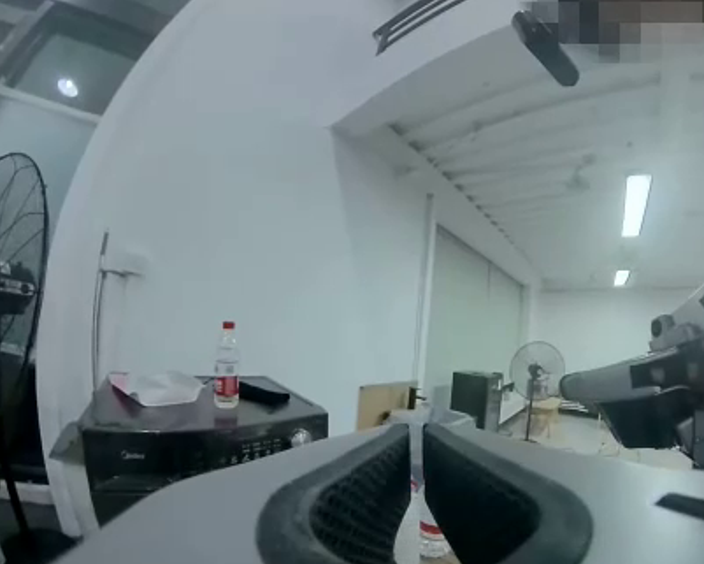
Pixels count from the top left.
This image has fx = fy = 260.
how far away is the small fan at (536, 371) from the camera in this shot Answer: 2.68 metres
What's the depth to the surface at (209, 204)? Answer: 1.24 metres
What's the depth to the surface at (510, 201)? Answer: 2.40 metres
